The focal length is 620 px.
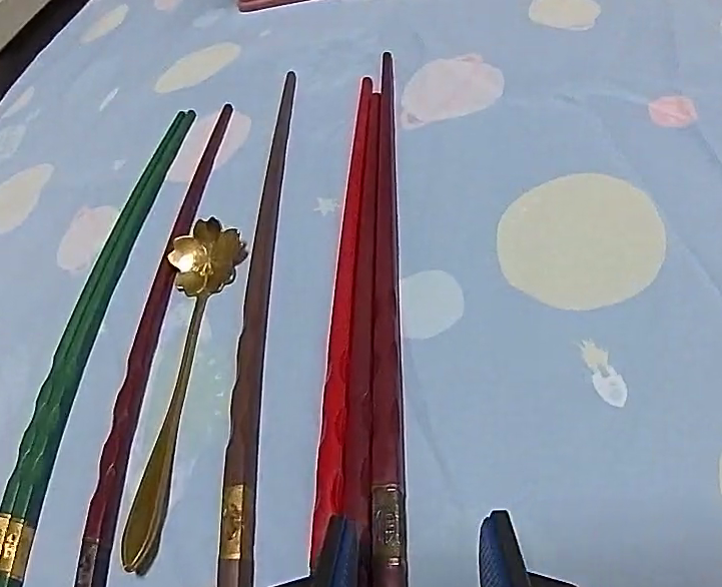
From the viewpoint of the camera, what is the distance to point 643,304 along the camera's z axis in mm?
156

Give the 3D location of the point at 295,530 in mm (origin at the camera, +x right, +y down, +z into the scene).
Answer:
(-17, 58, 145)

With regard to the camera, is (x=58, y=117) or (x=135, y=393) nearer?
(x=135, y=393)

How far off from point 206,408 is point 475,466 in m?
0.08

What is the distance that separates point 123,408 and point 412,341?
91mm

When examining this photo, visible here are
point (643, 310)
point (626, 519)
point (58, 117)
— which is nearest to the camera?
point (626, 519)

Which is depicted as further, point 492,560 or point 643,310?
point 643,310

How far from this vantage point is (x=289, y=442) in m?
0.16

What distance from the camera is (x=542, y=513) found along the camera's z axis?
13.0cm

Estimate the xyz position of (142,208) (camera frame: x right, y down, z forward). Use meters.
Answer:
(-0.091, -0.037, 0.247)

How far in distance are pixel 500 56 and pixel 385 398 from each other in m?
0.16

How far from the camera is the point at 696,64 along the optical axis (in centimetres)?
21.4

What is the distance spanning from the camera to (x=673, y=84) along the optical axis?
0.687ft

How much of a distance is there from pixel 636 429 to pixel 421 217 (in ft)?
0.32

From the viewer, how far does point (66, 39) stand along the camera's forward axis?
1.516ft

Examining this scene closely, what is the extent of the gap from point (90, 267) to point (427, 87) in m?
0.15

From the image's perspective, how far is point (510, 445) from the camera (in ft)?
0.47

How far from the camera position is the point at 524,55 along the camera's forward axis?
242 mm

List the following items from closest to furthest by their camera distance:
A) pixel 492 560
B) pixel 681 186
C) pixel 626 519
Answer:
pixel 492 560, pixel 626 519, pixel 681 186

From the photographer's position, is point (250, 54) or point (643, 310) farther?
point (250, 54)

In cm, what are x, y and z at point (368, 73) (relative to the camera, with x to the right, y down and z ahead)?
(0.2, -9.8, 26.4)

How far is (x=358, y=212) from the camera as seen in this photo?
0.670ft

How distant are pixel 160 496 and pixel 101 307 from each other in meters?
0.09
